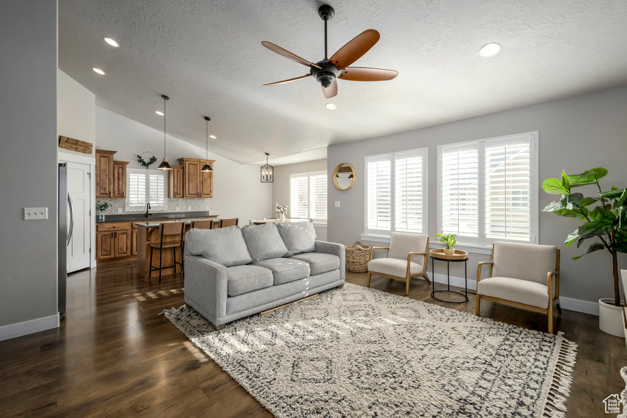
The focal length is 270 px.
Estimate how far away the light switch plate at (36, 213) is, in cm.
269.3
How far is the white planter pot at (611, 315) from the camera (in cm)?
268.0
